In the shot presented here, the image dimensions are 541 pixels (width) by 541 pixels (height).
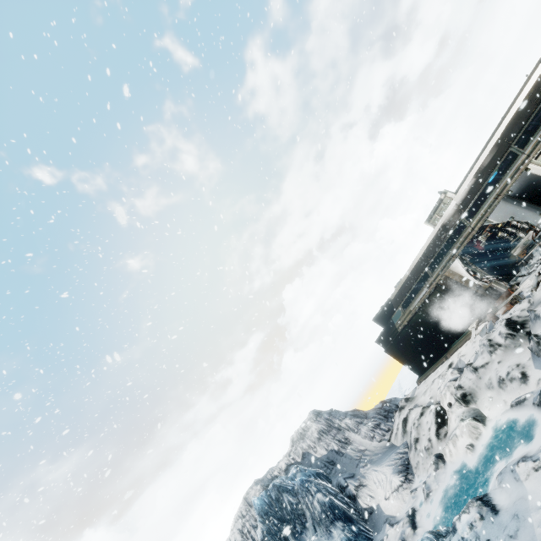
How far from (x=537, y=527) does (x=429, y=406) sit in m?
8.62

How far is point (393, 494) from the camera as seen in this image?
1270 cm

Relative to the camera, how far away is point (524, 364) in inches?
379

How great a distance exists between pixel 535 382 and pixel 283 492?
1534 centimetres

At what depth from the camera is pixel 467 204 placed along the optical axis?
14.7m

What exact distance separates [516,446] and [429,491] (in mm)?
4119

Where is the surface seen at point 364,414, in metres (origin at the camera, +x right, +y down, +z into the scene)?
(6.94, 10.61, 19.92)

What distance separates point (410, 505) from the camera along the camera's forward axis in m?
11.5

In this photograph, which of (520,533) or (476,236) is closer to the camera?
(520,533)

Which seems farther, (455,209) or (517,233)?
(517,233)

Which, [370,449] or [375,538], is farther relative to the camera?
[370,449]

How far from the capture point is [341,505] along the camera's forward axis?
14555 millimetres

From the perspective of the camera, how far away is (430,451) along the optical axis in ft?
40.1

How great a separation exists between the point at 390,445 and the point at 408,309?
8518 mm

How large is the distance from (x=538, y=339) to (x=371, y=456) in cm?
1223

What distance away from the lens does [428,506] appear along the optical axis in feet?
34.0

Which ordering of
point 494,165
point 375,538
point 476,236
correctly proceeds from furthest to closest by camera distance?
point 476,236 > point 494,165 > point 375,538

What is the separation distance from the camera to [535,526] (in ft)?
19.5

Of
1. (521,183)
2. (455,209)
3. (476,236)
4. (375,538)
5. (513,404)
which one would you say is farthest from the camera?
(476,236)

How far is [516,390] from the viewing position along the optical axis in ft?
31.2

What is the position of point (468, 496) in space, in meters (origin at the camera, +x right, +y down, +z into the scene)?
(6.65, 7.58, 9.07)

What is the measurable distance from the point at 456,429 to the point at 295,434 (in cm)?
1365

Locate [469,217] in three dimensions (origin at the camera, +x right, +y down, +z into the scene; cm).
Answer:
(1396, -370, 1897)
